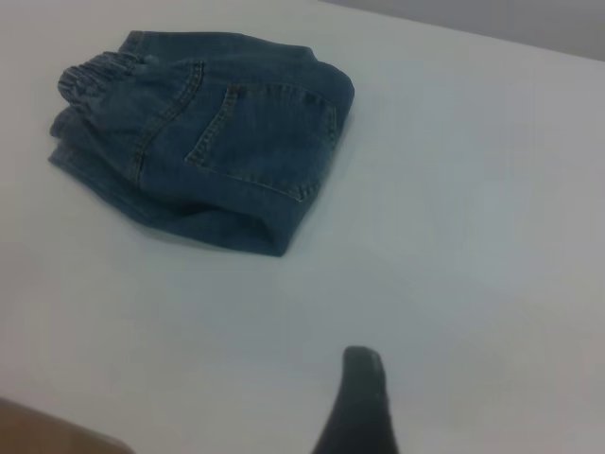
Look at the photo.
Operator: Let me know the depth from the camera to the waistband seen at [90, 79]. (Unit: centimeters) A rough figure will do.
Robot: Depth: 51 centimeters.
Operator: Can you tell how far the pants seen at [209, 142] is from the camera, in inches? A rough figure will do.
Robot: Roughly 20 inches from the viewpoint.
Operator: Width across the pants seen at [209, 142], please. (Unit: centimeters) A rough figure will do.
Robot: roughly 25 centimeters
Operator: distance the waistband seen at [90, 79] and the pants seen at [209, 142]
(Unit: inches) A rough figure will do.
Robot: Roughly 5 inches.
